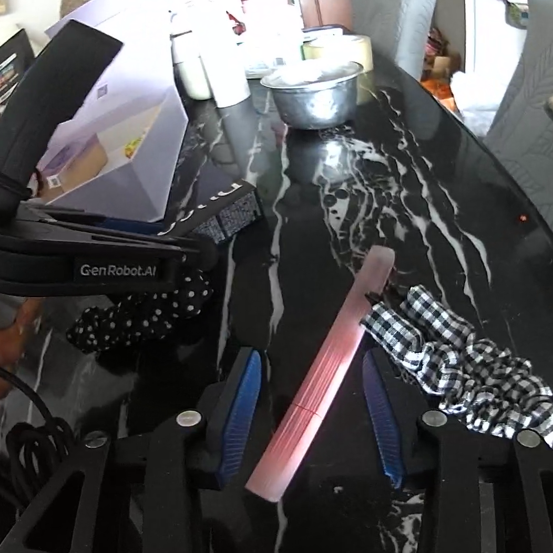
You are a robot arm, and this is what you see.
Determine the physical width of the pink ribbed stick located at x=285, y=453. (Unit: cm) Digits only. 1.4
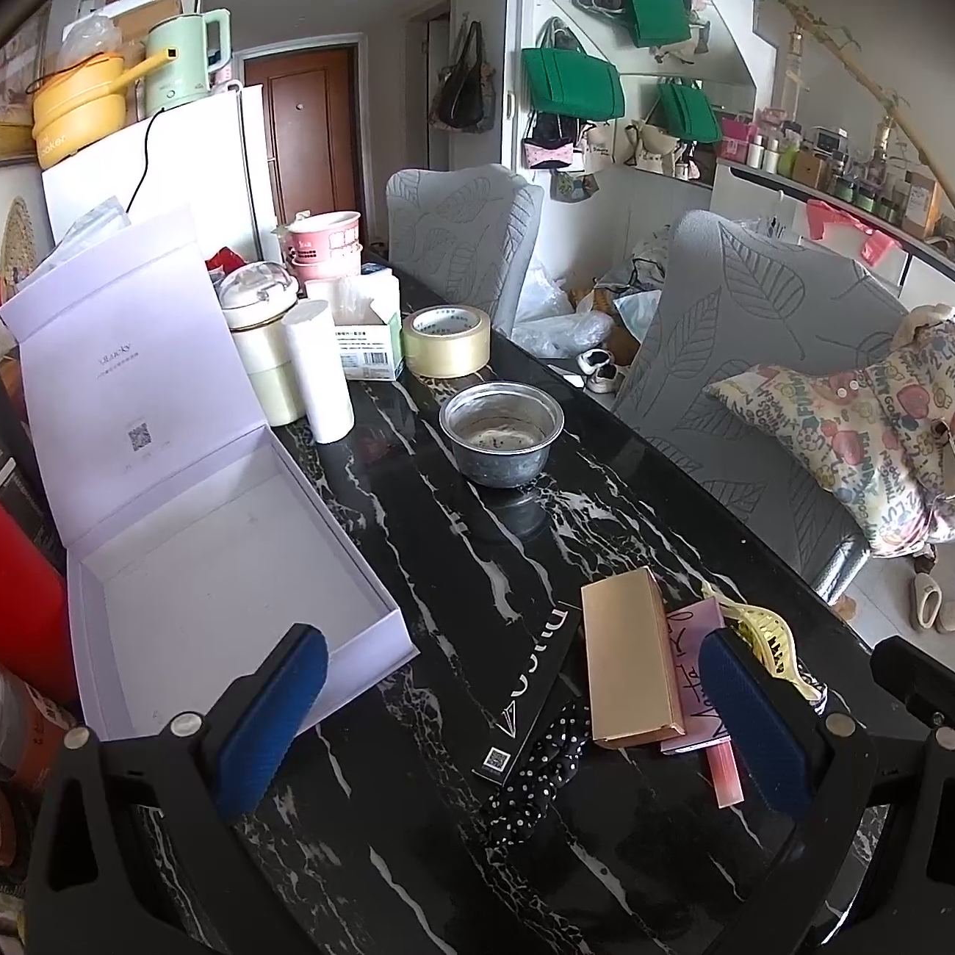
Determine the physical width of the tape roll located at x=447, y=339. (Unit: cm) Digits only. 9.8
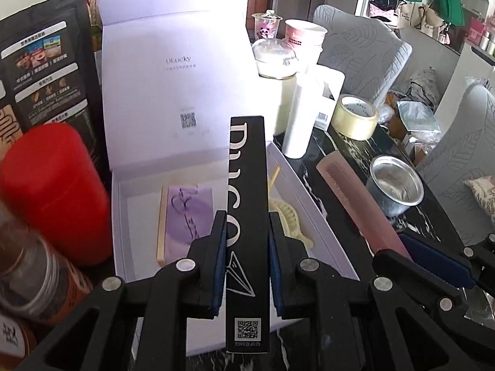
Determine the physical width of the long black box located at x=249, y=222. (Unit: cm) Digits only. 1.8
